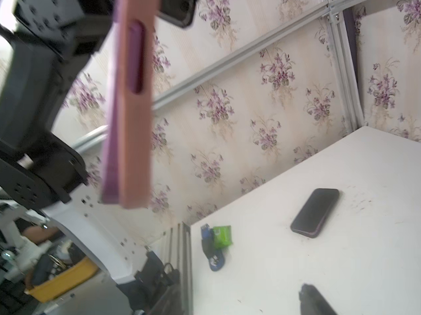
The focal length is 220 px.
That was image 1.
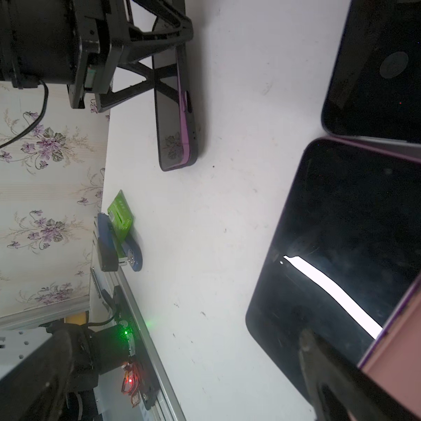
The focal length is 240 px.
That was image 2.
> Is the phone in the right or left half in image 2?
Right.
